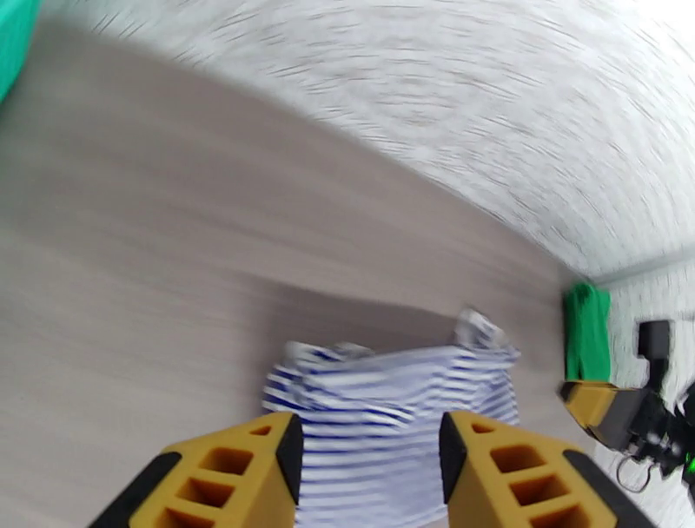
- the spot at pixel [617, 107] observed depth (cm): 25.7
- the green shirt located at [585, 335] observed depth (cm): 52.0
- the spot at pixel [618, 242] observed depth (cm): 51.1
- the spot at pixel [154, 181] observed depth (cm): 20.9
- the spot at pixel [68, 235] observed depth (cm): 16.3
